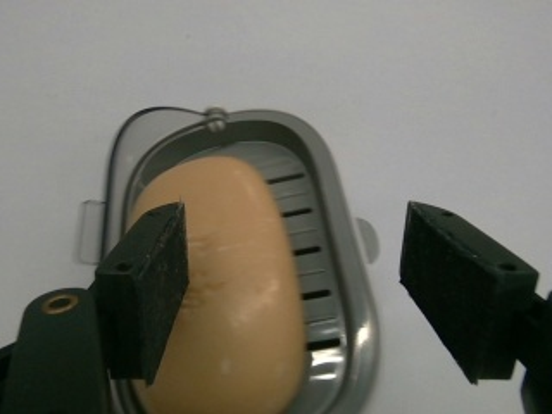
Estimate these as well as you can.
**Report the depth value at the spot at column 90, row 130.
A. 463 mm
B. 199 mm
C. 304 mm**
B. 199 mm

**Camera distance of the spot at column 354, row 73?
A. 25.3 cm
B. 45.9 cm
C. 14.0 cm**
A. 25.3 cm

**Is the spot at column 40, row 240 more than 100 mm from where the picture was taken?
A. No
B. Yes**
B. Yes

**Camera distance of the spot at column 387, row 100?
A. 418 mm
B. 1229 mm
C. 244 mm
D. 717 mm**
C. 244 mm

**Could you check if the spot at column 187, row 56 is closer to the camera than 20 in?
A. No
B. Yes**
B. Yes

